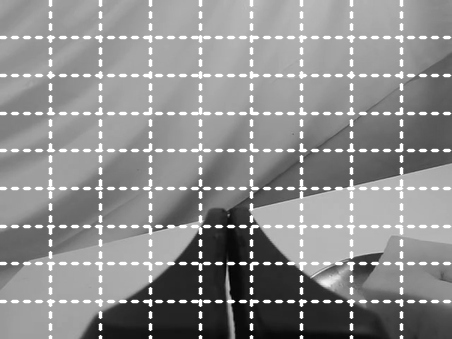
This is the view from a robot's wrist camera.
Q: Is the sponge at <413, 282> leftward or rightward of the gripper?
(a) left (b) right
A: (b) right
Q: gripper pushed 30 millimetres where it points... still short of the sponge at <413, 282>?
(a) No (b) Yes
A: (b) Yes
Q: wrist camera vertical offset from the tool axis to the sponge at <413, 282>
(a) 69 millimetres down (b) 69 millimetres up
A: (a) 69 millimetres down
